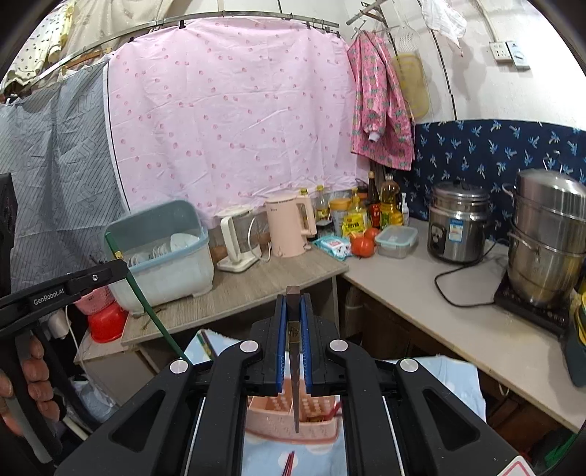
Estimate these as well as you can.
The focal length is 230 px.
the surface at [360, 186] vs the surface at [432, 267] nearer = The surface at [432, 267]
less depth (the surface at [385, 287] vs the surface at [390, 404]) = The surface at [390, 404]
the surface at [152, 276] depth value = 59.7 centimetres
